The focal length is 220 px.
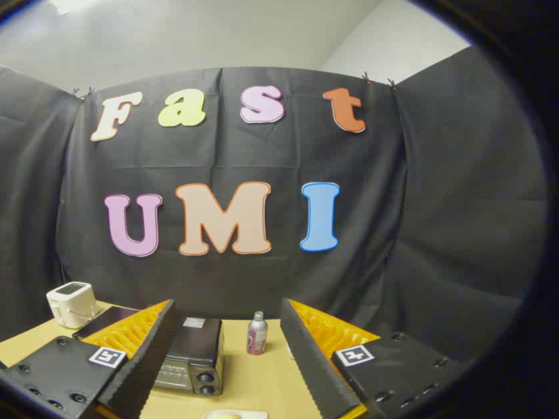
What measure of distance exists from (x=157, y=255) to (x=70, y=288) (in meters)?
0.45

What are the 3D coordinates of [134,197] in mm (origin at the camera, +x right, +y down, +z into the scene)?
(-589, -61, 754)

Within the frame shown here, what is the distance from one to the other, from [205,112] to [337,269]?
933mm

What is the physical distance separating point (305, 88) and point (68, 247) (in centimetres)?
146.4

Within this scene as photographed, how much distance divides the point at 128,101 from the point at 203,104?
1.409ft

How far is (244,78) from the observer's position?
2.720 ft

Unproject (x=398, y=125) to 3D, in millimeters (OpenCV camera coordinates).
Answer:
(629, -478, 901)

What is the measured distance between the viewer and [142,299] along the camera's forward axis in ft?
2.47

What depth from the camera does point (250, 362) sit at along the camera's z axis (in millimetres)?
524

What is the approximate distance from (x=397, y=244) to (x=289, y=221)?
0.54 m

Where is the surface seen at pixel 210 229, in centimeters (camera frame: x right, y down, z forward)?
(-25.5, 8.4, 78.1)

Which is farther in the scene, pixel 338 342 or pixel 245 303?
pixel 245 303

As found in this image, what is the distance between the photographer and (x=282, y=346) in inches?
24.71

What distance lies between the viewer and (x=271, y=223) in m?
0.82

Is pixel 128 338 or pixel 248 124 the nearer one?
pixel 128 338

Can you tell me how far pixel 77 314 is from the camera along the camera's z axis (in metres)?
0.43

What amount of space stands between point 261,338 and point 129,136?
1.07m

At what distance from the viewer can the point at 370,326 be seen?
2.932 ft

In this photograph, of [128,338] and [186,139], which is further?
[186,139]

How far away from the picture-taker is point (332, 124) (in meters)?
0.86

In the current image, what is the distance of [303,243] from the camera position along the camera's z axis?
83.8cm
